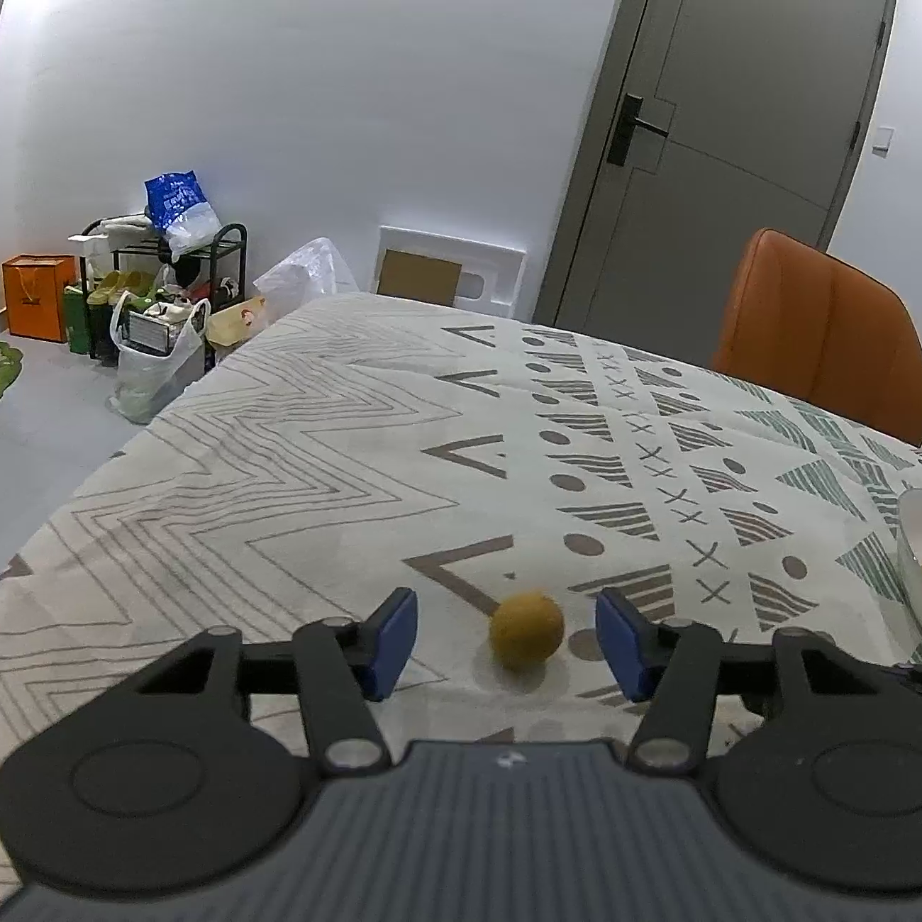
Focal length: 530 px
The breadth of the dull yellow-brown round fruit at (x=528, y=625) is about 2.7 cm.
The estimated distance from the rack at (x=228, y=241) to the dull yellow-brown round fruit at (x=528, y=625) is 176.9 cm.
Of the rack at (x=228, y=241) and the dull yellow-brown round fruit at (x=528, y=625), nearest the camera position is the dull yellow-brown round fruit.
